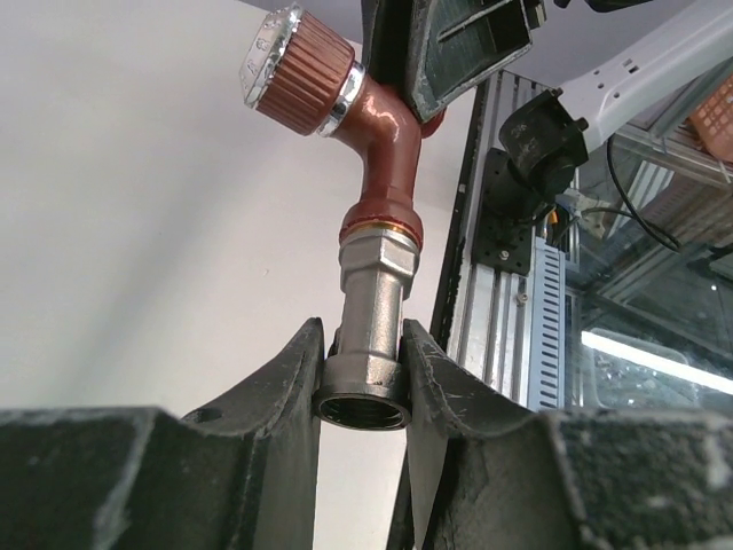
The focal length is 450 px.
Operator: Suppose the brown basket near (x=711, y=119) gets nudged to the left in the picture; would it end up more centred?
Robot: yes
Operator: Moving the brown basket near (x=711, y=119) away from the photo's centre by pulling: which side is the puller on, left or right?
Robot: right
